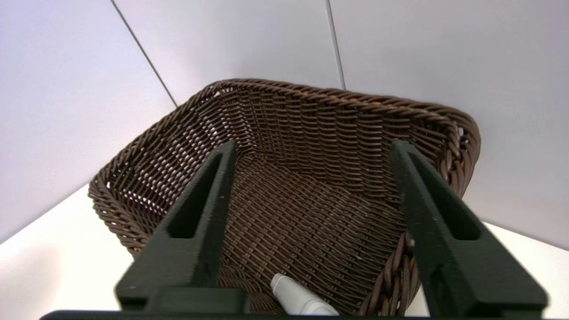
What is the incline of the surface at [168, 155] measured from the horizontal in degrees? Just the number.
80
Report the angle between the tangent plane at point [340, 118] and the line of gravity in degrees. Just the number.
3
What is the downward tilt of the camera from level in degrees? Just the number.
38
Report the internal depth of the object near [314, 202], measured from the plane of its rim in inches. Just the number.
4
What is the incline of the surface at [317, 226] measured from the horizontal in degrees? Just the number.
1
